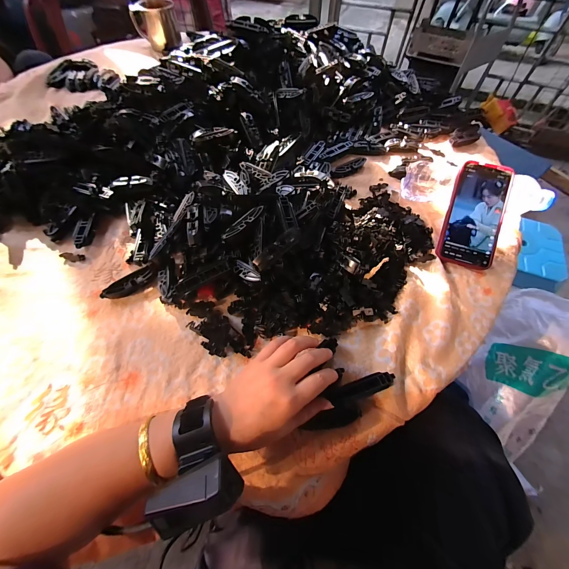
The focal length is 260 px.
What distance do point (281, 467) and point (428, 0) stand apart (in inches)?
101.00

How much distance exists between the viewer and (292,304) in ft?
1.060

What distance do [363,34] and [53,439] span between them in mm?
2680

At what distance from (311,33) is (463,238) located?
0.541 m

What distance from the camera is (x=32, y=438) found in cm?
27.2

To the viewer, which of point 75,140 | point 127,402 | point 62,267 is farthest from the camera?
point 75,140

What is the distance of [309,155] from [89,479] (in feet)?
1.750

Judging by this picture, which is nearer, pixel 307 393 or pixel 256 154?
pixel 307 393

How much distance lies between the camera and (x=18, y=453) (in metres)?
0.267

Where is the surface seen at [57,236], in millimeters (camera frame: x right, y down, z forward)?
(-343, -72, 393)

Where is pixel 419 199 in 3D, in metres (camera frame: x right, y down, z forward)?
(0.236, -0.148, 0.456)

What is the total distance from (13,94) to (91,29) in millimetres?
1500

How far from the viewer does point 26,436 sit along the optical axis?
27.3 cm

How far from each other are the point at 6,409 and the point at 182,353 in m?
0.187

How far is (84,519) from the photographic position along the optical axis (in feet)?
0.675

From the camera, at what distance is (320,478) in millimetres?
305

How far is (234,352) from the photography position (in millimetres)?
325

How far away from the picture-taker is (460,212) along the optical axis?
1.296 feet

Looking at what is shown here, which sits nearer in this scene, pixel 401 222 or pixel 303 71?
pixel 401 222

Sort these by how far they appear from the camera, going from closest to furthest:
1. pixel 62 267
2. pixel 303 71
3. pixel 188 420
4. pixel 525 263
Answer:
pixel 188 420, pixel 62 267, pixel 303 71, pixel 525 263

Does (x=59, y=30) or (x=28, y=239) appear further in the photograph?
(x=59, y=30)

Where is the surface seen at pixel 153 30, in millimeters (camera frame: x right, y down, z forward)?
(-356, -691, 709)

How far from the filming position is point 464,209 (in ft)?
1.297
